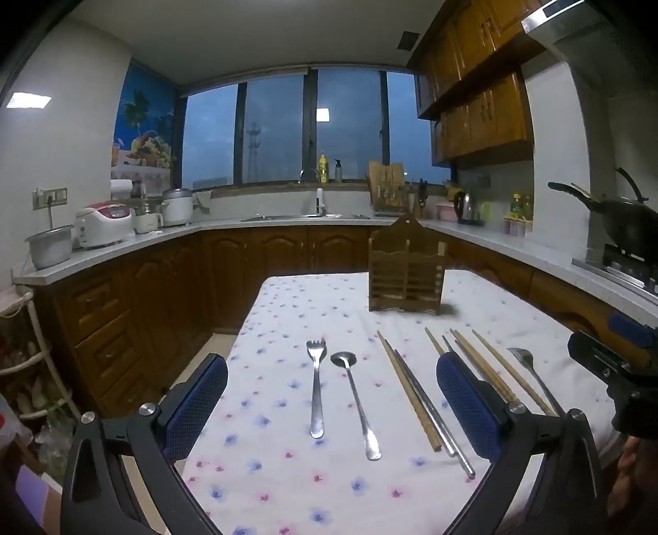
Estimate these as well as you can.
<question>Depth-wise, which is further back, pixel <169, 328> or pixel <234, 209>? Tell me briefly.</question>
<answer>Pixel <234, 209> lies farther out.</answer>
<question>Depth-wise, which is further back, pixel <397, 464> or pixel <263, 168>? Tell me briefly.</question>
<answer>Pixel <263, 168> lies farther out.</answer>
<question>Would pixel <312, 89> be more than 80 cm from the camera in this shot?</question>
<answer>yes</answer>
<question>What's the distance between pixel <261, 166> and pixel <169, 328>? Tell me briefly.</question>
<answer>Looks like 154 cm.</answer>
<question>How far back from the lens is pixel <261, 166>? Tell me briefly.</question>
<answer>It's roughly 200 cm from the lens.</answer>
<question>So how far away from us is pixel <305, 93> in this picture? Tell me briefly.</question>
<answer>Roughly 180 cm.</answer>
<question>How far apart are pixel <305, 93> and pixel <234, 209> in real space, point to point? Tell me briefly.</question>
<answer>That's roughly 123 cm.</answer>
